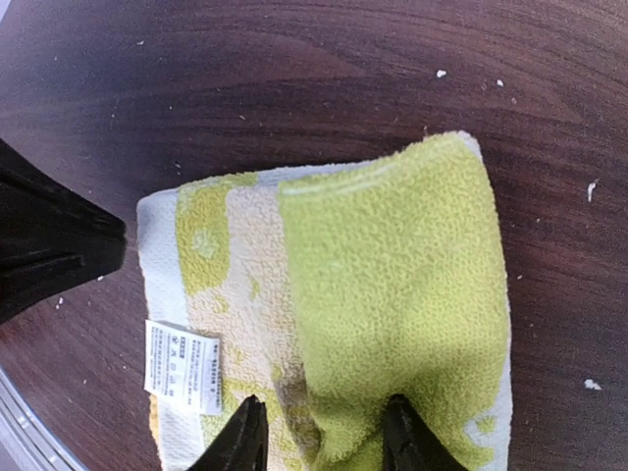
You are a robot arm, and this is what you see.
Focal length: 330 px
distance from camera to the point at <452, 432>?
7.5cm
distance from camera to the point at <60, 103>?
17.4cm
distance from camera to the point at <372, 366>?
7.7cm
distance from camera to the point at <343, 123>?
11.3cm
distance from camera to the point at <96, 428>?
15.2cm
